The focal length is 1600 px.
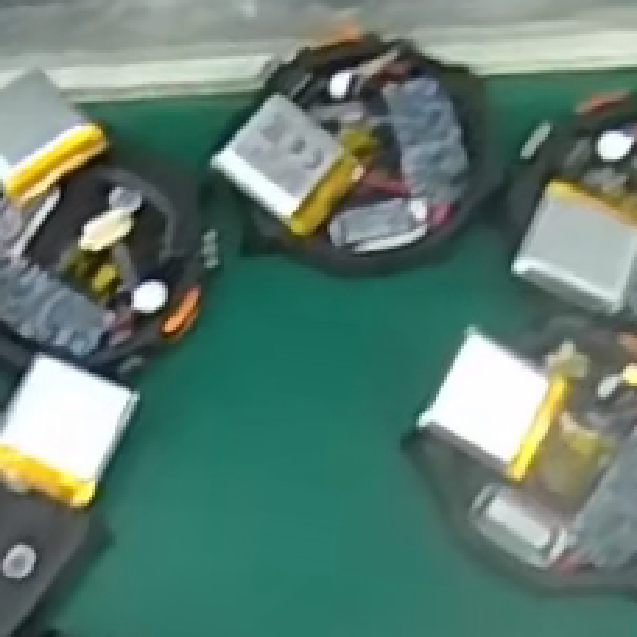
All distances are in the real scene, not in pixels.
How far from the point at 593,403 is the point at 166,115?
0.101 meters

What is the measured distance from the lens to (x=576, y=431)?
30.1 cm

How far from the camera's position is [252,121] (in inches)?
12.14

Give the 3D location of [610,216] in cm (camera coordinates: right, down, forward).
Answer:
(5.5, -1.9, 30.7)

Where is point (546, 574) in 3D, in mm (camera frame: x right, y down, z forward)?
(41, 46, 287)

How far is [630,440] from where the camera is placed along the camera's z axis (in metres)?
0.297

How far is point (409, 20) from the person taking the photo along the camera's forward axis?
33.0 centimetres

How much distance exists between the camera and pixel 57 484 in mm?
287

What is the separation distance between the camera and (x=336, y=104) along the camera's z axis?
0.322m

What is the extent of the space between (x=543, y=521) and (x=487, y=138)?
0.078 m

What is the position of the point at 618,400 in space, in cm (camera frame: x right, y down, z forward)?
(5.6, 1.5, 30.0)

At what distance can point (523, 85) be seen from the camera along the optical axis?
0.328 meters

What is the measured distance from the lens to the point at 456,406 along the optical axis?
28.8 cm

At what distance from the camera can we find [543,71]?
331 mm

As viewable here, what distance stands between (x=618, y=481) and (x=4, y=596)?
0.114m
